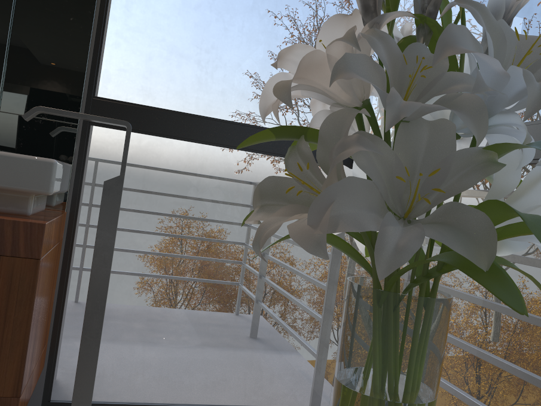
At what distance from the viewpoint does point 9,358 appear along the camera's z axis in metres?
1.21

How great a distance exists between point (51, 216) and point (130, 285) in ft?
8.60

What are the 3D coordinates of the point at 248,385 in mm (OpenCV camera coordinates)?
(-266, 2260, 6603)

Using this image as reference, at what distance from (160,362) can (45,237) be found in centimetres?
553

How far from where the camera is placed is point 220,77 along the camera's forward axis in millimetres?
4361

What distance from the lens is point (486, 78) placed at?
0.59 m

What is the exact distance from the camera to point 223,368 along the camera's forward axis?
672cm

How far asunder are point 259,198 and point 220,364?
6.24 metres

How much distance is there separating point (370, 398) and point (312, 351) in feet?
21.0

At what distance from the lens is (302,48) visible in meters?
0.72

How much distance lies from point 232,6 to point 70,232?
3128 mm

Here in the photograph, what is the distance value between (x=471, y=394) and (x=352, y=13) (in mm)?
53519

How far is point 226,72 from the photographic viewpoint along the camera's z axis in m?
4.35

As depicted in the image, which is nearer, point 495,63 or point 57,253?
point 495,63

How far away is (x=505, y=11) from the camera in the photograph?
0.69 meters

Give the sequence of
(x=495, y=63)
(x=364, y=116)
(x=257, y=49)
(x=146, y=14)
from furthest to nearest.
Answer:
(x=257, y=49) > (x=146, y=14) > (x=364, y=116) > (x=495, y=63)

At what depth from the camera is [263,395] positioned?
6.51 meters

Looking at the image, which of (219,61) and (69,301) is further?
(69,301)

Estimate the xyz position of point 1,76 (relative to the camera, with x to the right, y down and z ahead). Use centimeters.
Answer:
(-80, -38, 158)

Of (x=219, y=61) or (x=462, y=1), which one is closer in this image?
(x=462, y=1)

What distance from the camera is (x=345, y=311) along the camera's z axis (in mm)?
705

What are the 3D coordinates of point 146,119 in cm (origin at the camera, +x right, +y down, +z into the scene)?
(-41, -27, 174)

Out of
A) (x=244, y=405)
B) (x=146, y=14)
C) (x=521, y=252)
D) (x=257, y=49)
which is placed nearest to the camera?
(x=521, y=252)
